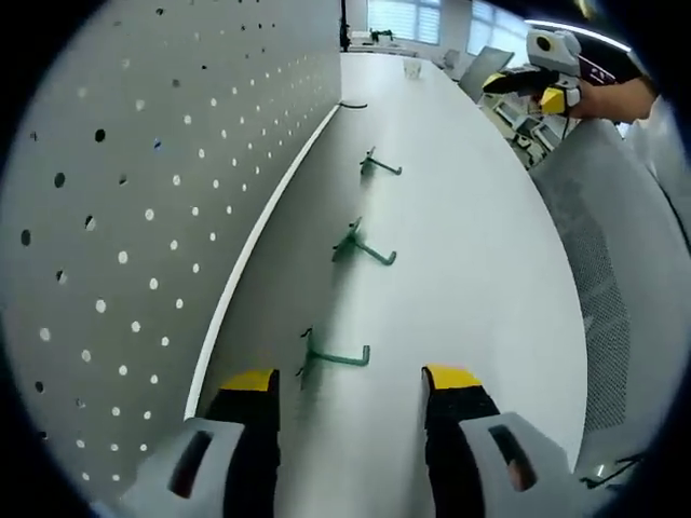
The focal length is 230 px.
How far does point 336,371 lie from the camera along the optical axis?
0.454 feet

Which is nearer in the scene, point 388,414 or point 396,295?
point 388,414

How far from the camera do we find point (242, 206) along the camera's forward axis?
0.17m

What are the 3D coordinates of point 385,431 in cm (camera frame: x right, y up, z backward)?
(2.4, -10.7, -11.6)

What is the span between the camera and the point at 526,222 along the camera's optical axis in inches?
8.28

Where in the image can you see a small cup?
(411, 68)

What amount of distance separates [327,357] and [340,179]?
0.18 metres

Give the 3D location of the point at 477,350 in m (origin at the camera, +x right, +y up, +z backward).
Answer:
(0.096, -0.064, -0.141)

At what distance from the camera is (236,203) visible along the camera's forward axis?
0.16 m

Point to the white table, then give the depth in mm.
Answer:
[475,270], 178 mm

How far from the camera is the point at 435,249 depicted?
0.19 meters

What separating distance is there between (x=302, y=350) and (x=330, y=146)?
261 millimetres

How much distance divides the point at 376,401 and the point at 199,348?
128mm

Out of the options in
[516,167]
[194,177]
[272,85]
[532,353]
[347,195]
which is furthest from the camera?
[516,167]

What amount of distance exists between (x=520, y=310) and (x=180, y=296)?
259 mm

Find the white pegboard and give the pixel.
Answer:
(130, 205)

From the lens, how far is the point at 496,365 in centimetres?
13.3

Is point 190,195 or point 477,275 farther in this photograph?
point 477,275

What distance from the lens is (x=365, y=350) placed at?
0.474 feet

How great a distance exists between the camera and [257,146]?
166 mm
